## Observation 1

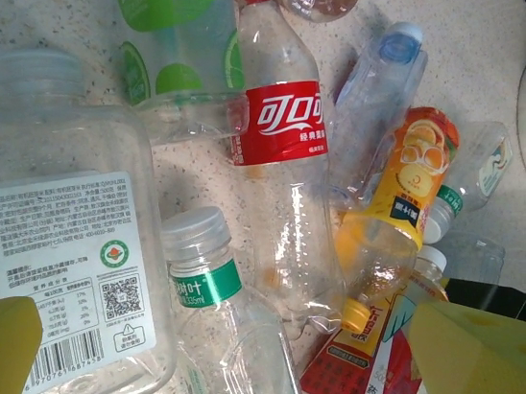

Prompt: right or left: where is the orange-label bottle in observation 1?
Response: right

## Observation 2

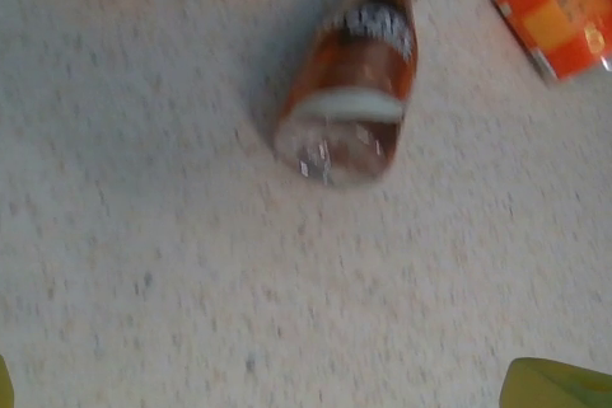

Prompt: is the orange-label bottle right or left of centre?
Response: right

